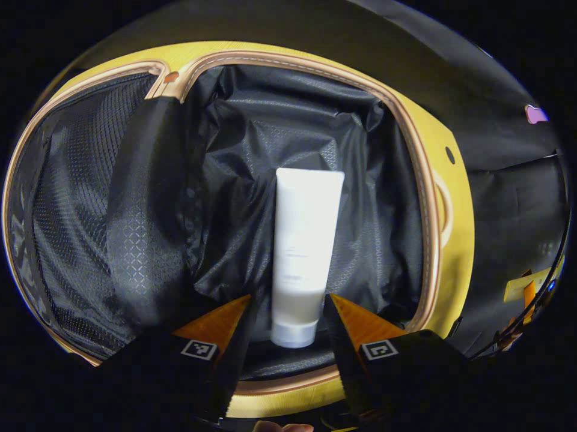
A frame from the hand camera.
Could you check which is nearer to the camera, the spot at pixel <341, 307> or the spot at pixel <220, 236>? -> The spot at pixel <341, 307>
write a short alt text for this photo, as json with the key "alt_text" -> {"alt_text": "a gripper reaching toward a white tube inside an open yellow case with black lining"}
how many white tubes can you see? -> just one
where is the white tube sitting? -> in the open bag, on the black lining
Can you tell how far the spot at pixel <257, 333> is from the camera? No need to be exact. -> 14 cm
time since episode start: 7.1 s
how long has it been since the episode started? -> it's been 7.1 seconds since the episode started.
